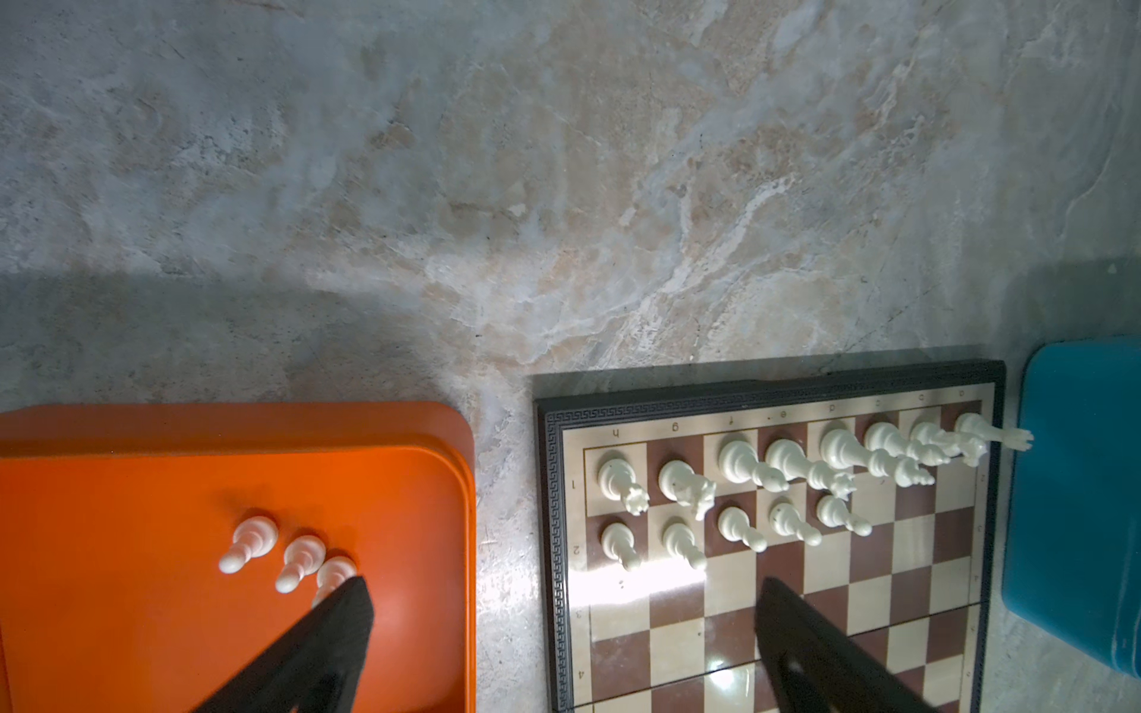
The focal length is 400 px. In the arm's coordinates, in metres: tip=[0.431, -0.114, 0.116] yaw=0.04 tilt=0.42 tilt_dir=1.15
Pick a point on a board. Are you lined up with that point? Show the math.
Board: at (927, 579)
Where the gripper would land: (517, 454)
Offset right in the picture ~ 0.250 m
Offset up in the picture ~ -0.087 m
Picture right, in the arm's axes = (cos(yaw), sin(yaw)) = (cos(0.04), sin(0.04)) = (0.999, 0.040)
Picture up, in the arm's axes = (-sin(yaw), cos(yaw)) = (-0.040, 0.999)
Move = offset right * picture right + offset up * picture up = 0.250 * (0.999, 0.040) + (-0.087) * (-0.040, 0.999) = (0.253, -0.077) m
Target = tip + move = (0.431, -0.114) + (0.253, -0.077) = (0.684, -0.191) m
Distance to move = sqrt(0.253**2 + (-0.077)**2) = 0.264 m
Lined up (within 0.02 m)? 0.264 >= 0.02, so no
